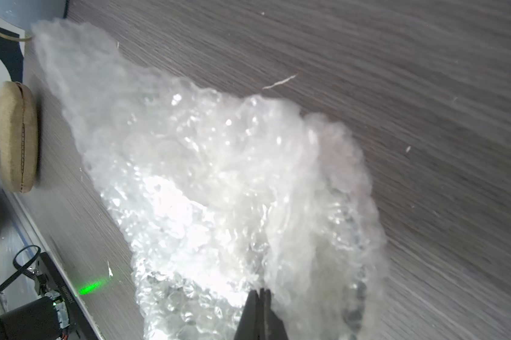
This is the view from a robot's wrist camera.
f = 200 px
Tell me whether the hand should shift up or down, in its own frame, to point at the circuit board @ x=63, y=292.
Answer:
Down.
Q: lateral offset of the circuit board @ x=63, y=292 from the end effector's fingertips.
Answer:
31.7 centimeters to the left.
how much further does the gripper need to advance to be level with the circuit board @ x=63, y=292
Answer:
14.7 centimeters.
